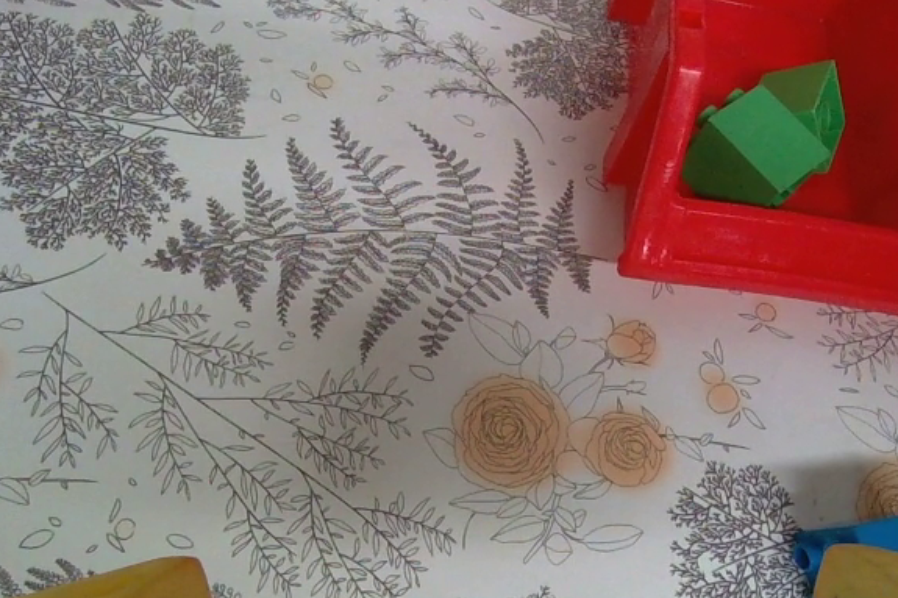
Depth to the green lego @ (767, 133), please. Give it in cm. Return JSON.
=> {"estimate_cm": 22.3}
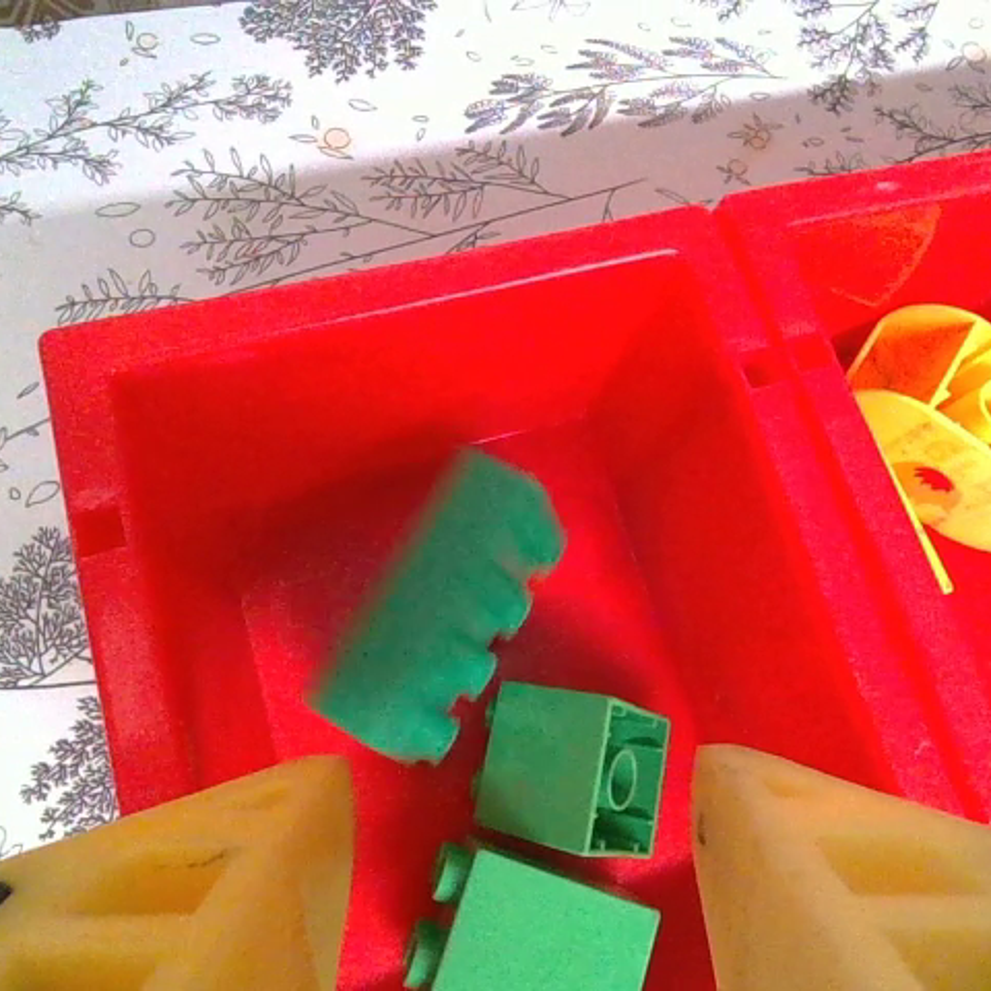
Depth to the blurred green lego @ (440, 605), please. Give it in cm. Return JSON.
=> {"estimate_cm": 15.9}
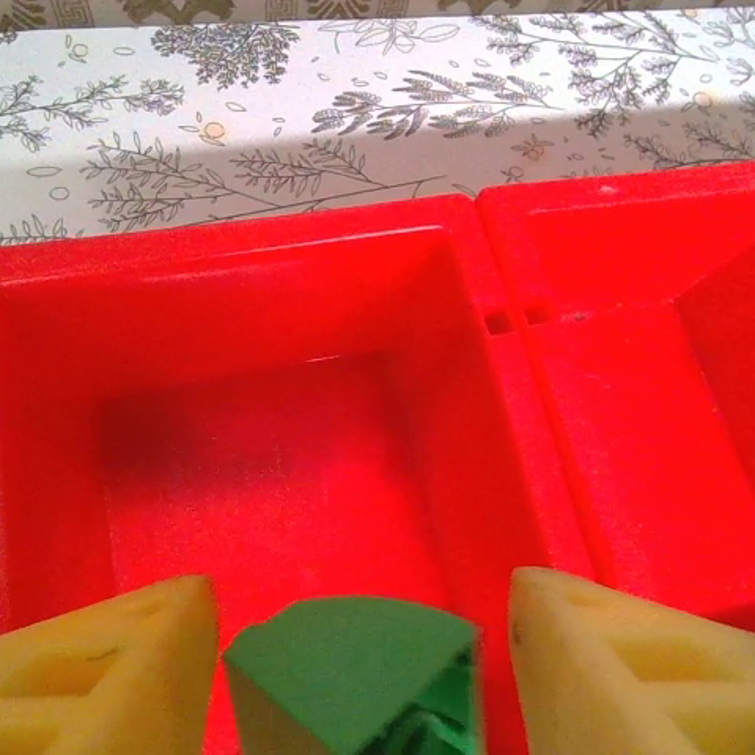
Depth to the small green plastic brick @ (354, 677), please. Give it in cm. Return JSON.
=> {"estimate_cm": 8.0}
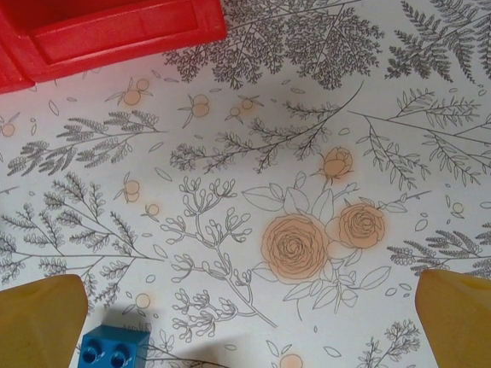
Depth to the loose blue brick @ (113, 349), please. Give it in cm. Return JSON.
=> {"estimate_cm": 17.8}
